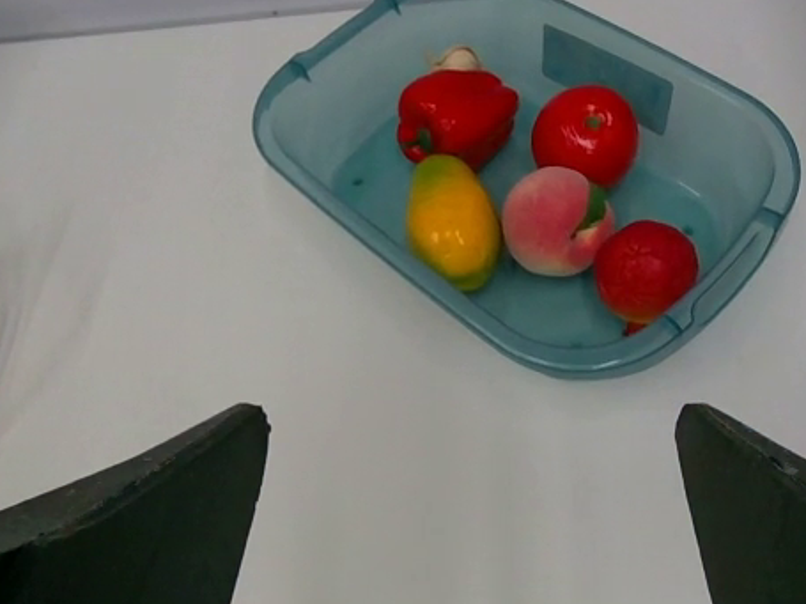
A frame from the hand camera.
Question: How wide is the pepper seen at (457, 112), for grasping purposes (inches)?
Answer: About 3.7 in, judging by the image.

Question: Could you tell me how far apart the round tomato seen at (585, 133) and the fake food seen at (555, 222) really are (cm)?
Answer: My estimate is 8.2 cm.

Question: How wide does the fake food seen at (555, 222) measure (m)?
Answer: About 0.072 m, judging by the image.

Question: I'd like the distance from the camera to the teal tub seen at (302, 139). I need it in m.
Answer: Depth: 0.540 m.

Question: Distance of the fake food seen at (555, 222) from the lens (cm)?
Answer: It's roughly 44.4 cm from the lens.

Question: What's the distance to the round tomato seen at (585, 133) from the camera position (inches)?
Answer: Roughly 19.0 in from the viewpoint.

